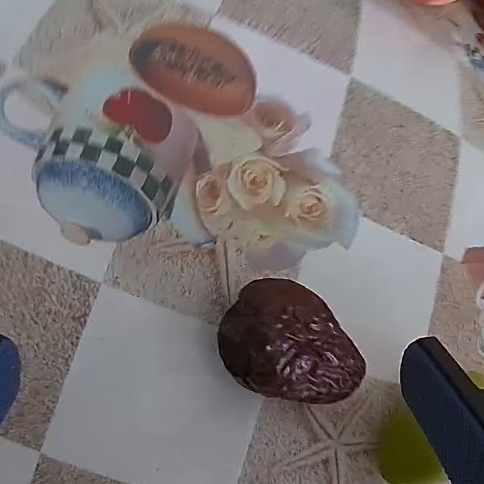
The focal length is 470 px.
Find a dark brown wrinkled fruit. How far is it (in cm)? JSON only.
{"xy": [282, 343], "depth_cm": 12.6}
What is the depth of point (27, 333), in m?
0.137
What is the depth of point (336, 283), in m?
0.170
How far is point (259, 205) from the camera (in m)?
0.171
